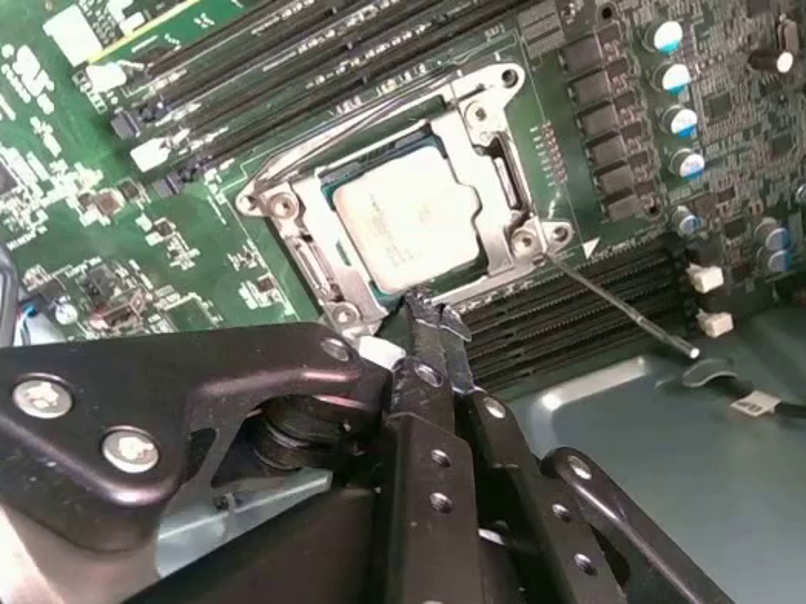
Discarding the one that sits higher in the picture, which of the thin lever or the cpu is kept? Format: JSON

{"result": "the thin lever"}

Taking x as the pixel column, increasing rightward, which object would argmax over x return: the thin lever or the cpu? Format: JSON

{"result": "the thin lever"}

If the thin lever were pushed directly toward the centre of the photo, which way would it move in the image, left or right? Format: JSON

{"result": "left"}

